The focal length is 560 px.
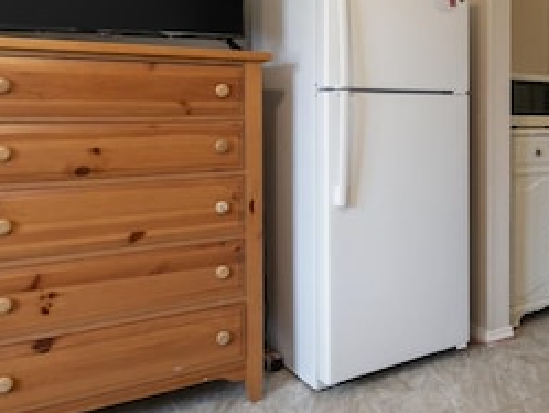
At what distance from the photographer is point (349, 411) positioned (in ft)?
7.14

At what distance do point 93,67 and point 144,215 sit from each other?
1.69 ft

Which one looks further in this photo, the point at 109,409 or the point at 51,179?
the point at 109,409

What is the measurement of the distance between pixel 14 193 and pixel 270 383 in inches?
46.3

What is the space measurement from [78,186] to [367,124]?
3.25ft

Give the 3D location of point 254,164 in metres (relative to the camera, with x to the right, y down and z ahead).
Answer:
(-0.05, -0.17, 2.18)

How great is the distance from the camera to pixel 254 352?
90.4 inches

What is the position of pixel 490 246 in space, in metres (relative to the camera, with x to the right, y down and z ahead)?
(1.02, 0.19, 2.57)

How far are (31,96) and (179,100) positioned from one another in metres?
0.42

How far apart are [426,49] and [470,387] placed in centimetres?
136

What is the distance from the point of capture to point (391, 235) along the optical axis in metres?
2.28

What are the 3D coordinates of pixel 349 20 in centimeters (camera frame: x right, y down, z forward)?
(28, -70, 206)

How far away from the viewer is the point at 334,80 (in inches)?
81.6

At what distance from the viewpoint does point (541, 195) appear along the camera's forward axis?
108 inches

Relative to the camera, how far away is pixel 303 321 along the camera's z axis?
2394mm

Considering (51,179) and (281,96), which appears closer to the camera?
(51,179)

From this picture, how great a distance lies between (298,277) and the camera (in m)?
2.42

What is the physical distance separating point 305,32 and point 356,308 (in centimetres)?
109

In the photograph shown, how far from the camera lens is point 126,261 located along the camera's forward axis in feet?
6.96

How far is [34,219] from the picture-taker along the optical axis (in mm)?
2018
